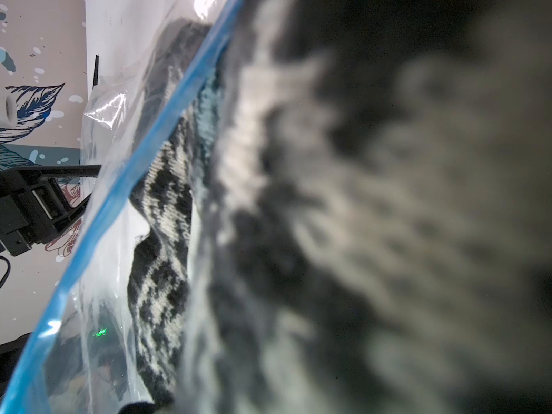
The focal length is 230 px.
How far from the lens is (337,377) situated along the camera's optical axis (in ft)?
0.181

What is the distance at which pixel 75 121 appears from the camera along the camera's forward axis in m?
0.547

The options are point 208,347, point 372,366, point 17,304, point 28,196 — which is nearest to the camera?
point 372,366

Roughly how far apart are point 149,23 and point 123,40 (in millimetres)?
98

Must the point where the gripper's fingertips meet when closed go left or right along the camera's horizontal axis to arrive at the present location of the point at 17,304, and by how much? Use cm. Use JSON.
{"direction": "left", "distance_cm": 65.0}

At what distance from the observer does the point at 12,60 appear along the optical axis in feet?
1.478

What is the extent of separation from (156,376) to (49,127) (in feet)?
2.296

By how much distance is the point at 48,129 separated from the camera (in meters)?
0.514

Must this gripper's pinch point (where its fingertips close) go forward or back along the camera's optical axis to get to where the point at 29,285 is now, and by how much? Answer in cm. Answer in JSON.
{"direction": "forward", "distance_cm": 45.2}

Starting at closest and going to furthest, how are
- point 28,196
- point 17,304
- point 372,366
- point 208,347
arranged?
point 372,366, point 208,347, point 28,196, point 17,304

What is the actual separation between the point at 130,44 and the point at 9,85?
0.454 metres

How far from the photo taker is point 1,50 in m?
0.436

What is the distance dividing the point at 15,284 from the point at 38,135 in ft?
1.145

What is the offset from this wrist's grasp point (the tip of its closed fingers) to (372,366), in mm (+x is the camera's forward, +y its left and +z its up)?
(-46, -27, 19)

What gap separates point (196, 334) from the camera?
74 mm

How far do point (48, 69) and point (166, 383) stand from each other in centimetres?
73.9

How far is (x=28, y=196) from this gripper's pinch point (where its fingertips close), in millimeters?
235

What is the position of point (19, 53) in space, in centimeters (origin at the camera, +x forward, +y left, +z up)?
(45.6, 55.6, 30.9)

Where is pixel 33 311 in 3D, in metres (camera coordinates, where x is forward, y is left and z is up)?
(0.564, 0.641, -0.257)

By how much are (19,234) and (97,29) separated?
0.388 metres

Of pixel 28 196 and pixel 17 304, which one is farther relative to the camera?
pixel 17 304

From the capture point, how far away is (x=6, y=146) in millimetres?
469

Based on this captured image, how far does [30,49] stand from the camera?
46.6 centimetres

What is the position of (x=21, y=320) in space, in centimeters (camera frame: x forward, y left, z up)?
(55.1, 65.9, -27.5)

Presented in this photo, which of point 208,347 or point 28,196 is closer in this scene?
point 208,347

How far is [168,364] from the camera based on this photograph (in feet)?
0.269
